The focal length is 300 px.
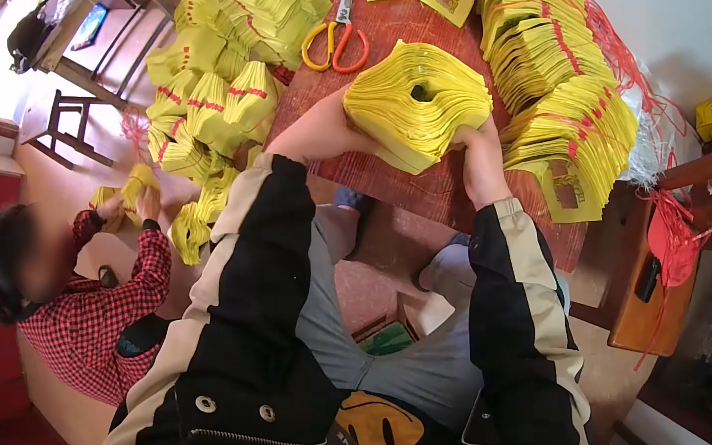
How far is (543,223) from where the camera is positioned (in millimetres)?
466

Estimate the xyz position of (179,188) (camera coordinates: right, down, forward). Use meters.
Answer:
(-0.648, -0.115, 0.978)

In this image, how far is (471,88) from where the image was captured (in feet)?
1.107

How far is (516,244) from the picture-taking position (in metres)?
0.328

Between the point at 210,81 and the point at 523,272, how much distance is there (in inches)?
32.78

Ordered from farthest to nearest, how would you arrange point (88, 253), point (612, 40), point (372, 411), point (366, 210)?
point (88, 253) → point (366, 210) → point (612, 40) → point (372, 411)

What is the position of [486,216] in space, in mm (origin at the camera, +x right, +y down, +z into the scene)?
(168, -5, 367)

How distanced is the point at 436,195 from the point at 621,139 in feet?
1.095

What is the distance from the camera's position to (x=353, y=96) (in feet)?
1.134

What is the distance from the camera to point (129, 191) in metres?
0.764

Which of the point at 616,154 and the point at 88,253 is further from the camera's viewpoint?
the point at 88,253

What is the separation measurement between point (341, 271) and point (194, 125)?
609 millimetres

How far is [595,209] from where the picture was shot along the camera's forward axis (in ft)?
1.117

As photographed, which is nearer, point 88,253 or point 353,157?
point 353,157

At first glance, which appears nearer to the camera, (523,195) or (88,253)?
(523,195)

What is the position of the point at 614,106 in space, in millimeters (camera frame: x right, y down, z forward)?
(425, -177, 333)

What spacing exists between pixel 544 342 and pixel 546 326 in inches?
0.82

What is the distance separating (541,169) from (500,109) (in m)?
0.127

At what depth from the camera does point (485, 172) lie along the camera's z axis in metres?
0.358

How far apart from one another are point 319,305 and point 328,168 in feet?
0.696

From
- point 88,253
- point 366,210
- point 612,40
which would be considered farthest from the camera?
point 88,253

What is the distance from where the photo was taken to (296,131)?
1.142 feet

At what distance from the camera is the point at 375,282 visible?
3.067 ft
